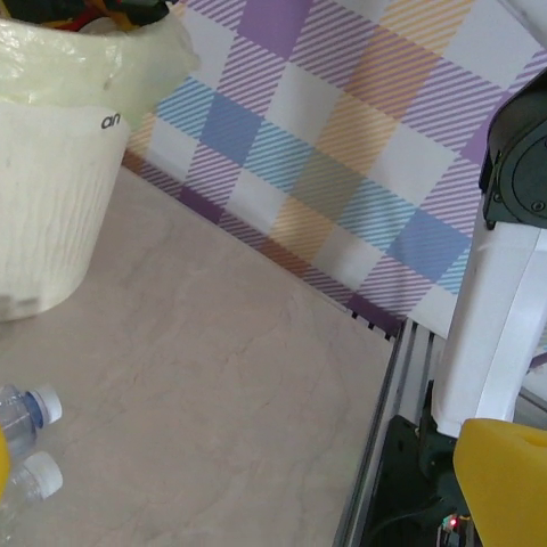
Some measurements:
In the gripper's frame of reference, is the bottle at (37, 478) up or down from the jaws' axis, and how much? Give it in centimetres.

down 20.4 centimetres

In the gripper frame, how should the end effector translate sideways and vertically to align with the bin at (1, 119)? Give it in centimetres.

left 14.6 centimetres, up 3.7 centimetres

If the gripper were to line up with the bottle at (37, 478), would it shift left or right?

left

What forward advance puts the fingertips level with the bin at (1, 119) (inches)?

9.2 inches

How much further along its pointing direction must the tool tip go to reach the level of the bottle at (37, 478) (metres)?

0.159 metres

